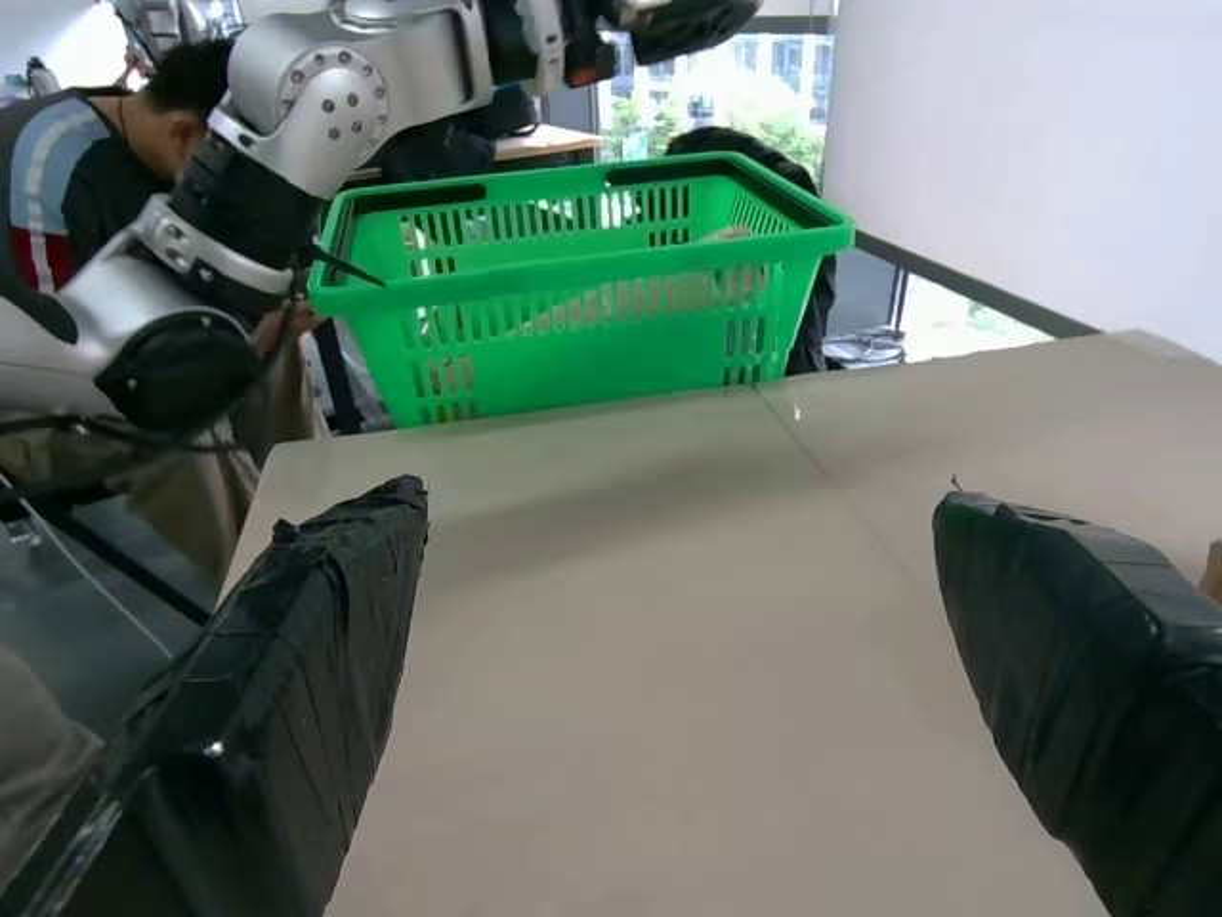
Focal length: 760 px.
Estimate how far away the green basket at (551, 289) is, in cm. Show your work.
True size ≈ 36.6 cm
Endpoints: (324, 314), (820, 261)
Size in pixels = √((820 − 324)² + (314 − 261)²) = 499 px
Depth = focal length × true size / size in pixels = 760 × 36.6 / 499 = 55.7 cm
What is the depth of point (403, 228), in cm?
75.8
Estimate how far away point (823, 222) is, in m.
0.582
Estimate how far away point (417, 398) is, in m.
0.573
